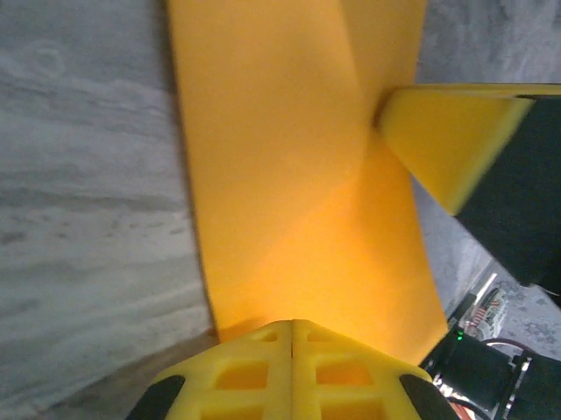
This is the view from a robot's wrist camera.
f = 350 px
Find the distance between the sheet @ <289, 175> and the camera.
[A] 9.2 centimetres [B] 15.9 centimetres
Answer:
[A]
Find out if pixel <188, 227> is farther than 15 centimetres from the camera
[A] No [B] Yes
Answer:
[A]
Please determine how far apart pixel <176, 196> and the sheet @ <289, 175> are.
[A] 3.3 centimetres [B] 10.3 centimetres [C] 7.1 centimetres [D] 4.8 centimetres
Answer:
[A]
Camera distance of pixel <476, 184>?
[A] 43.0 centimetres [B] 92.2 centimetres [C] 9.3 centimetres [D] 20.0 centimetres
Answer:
[C]
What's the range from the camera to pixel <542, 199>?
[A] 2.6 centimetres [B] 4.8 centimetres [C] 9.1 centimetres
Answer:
[C]
